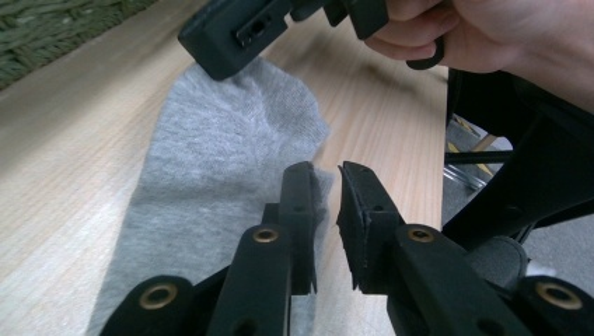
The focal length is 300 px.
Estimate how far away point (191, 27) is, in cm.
11.6
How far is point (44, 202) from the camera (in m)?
0.10
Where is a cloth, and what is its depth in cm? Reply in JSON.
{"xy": [241, 128], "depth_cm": 13.5}
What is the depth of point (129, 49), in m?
0.15
